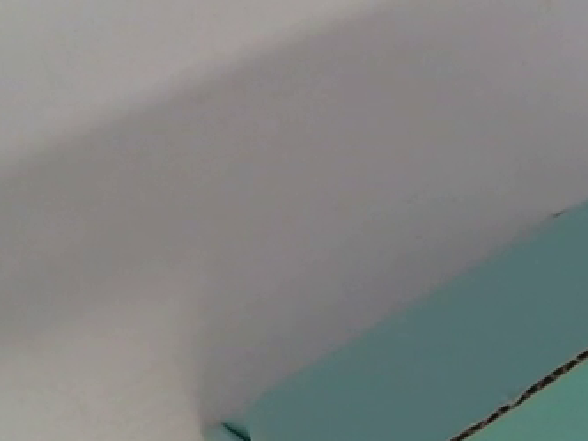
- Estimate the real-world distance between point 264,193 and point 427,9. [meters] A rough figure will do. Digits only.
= 0.09
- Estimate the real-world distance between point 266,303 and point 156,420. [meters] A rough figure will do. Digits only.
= 0.05
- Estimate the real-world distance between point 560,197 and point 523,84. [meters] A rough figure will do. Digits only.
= 0.04
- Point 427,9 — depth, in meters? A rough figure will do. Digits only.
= 0.26
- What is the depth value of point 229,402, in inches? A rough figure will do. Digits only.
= 8
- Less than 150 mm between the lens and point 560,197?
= no
